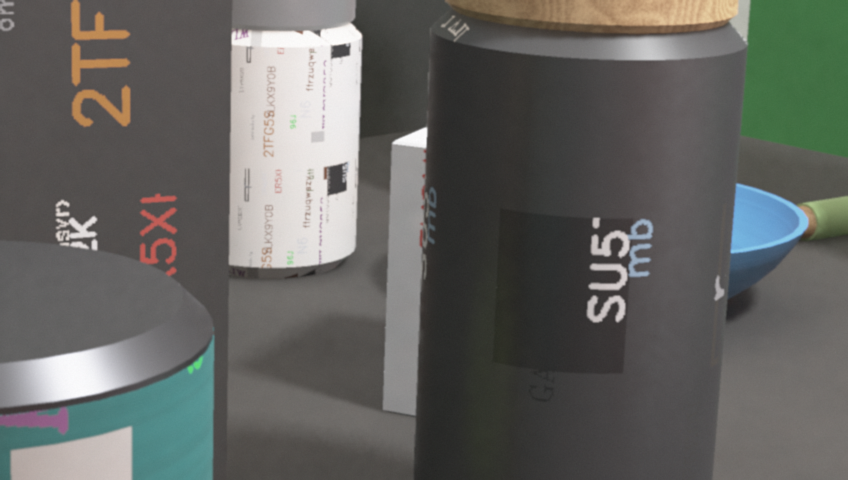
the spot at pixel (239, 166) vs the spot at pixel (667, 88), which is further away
the spot at pixel (239, 166)
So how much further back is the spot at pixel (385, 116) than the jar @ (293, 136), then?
35.5 cm
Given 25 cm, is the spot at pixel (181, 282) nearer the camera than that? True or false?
false
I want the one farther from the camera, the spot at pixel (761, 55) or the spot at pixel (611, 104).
the spot at pixel (761, 55)
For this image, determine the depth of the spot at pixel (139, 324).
23.9 cm
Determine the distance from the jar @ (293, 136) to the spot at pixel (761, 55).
57.2 cm
